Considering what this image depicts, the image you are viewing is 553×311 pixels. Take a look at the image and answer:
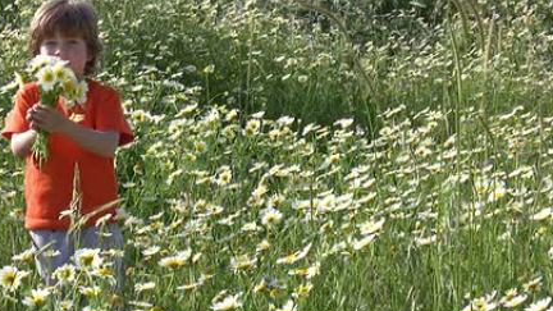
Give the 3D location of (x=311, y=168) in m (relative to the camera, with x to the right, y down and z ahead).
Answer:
(0.13, 0.05, 4.43)

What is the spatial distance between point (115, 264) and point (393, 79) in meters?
3.33

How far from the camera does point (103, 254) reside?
2643mm

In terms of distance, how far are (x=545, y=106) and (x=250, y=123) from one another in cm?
144

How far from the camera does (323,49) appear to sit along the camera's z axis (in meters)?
6.79

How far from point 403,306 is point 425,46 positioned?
17.2ft

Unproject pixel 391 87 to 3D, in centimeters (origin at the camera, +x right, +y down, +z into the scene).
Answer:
(56, -33, 595)

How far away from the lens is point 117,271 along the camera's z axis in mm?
2933

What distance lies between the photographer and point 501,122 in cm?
489

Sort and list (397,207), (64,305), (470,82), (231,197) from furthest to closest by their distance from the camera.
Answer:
(470,82)
(231,197)
(397,207)
(64,305)

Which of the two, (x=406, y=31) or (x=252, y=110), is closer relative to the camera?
(x=252, y=110)

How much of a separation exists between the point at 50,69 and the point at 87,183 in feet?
2.87

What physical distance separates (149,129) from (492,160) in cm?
187

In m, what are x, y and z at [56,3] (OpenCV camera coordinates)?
(-0.63, -0.44, 3.47)

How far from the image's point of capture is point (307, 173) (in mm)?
3641

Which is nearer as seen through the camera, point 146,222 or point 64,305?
point 64,305

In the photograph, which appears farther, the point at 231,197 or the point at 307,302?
the point at 231,197

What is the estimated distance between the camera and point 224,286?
302 cm

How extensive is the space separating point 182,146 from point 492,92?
5.84ft

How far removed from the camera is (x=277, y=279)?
2.78 m

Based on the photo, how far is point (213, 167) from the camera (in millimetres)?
4578

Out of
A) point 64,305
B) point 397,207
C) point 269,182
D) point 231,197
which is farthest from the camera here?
point 269,182

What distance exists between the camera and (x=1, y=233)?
3600mm
